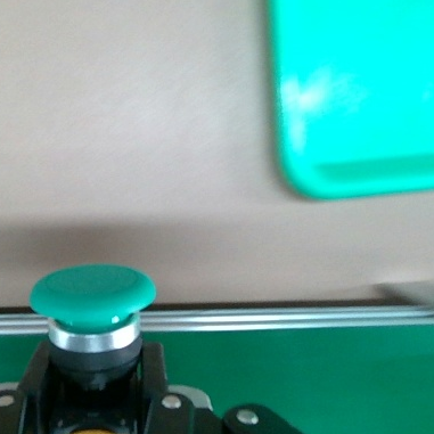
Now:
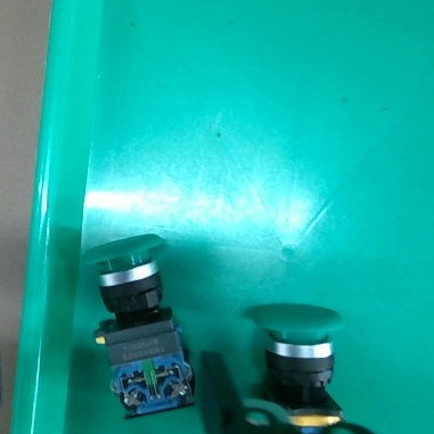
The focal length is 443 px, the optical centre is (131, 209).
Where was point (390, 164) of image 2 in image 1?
out of view
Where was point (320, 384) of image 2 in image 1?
moved
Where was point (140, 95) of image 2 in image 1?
out of view
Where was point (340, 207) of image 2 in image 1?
out of view
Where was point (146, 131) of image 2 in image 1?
out of view
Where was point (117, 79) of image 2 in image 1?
out of view
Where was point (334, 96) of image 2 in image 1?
out of view
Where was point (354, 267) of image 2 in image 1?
out of view
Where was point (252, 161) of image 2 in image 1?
out of view
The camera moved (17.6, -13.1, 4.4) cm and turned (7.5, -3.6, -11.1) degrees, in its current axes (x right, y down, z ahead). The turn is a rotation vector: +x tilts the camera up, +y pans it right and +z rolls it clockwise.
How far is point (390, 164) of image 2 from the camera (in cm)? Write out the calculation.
Match in image 1: out of view, so can't triangulate
Estimated depth: about 21.9 cm
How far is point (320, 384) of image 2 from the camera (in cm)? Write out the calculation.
Match in image 1: it moved, so can't triangulate
Estimated depth: about 18.9 cm
